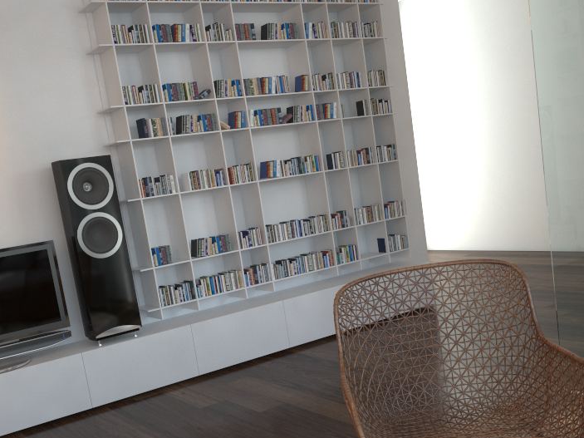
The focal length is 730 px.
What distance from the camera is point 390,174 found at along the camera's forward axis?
5.37m

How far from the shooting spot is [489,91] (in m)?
7.40

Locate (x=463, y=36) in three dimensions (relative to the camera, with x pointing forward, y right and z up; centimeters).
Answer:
(758, 172, 182)

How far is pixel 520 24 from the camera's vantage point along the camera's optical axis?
7000mm

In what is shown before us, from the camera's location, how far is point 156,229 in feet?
14.7

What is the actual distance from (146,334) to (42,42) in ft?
5.55

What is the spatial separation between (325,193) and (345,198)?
0.22m

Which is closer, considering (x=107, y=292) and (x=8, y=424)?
(x=8, y=424)

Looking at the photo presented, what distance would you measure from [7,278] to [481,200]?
520cm

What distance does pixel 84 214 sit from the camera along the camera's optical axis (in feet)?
12.8

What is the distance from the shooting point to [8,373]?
11.9 feet

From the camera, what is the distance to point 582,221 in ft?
9.66

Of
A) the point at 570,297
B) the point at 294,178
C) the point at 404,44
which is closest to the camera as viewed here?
the point at 570,297

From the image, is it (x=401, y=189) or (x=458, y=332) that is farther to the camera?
(x=401, y=189)

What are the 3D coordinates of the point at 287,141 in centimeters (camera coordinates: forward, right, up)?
(503, -3, 52)

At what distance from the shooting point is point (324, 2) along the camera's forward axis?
495 cm

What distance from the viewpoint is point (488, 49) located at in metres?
7.34

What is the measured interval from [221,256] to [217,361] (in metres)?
0.74

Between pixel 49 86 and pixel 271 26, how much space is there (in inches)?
55.7

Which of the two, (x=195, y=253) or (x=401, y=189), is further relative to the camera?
(x=401, y=189)

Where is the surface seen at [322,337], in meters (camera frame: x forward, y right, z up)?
(4.80, 0.20, -0.78)

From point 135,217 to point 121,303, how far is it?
1.82ft

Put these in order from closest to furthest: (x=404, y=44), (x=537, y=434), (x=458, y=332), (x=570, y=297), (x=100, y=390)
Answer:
(x=537, y=434), (x=570, y=297), (x=100, y=390), (x=458, y=332), (x=404, y=44)
